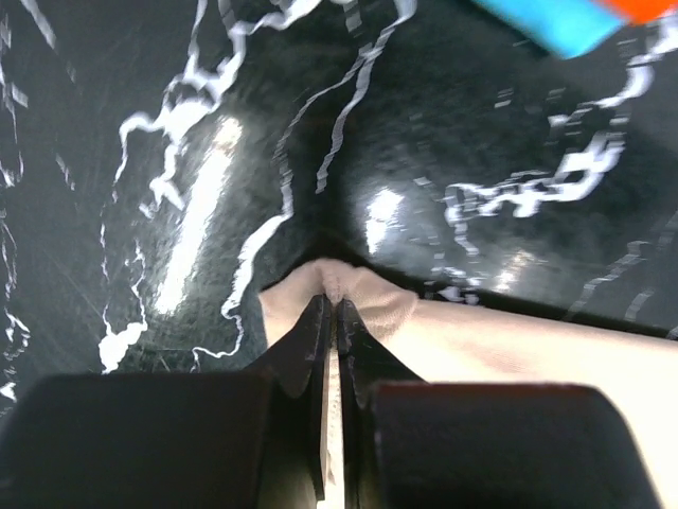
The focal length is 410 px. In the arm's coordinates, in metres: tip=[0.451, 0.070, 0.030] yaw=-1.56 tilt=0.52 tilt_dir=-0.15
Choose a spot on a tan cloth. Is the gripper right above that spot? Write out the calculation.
Tan cloth: pixel (446, 341)
Going straight down, the gripper lands at: (333, 300)
Offset right in the image ≈ 0.048 m
Offset up in the image ≈ -0.022 m
Image right, in the arm's axes = (cos(yaw), sin(yaw)) = (cos(-1.56), sin(-1.56)) = (0.011, -1.000)
Image up, in the arm's axes = (-sin(yaw), cos(yaw)) = (1.000, 0.011)
Move = offset right × image right + offset up × image up = 0.048 × (0.011, -1.000) + (-0.022) × (1.000, 0.011) = (-0.021, -0.048) m
Goal = tip + move = (0.451, 0.070) + (-0.021, -0.048) = (0.430, 0.022) m
Distance to move = √((-0.021)² + (-0.048)²) = 0.052 m
Lined up (within 0.02 m)? 0.052 ≥ 0.02, so no
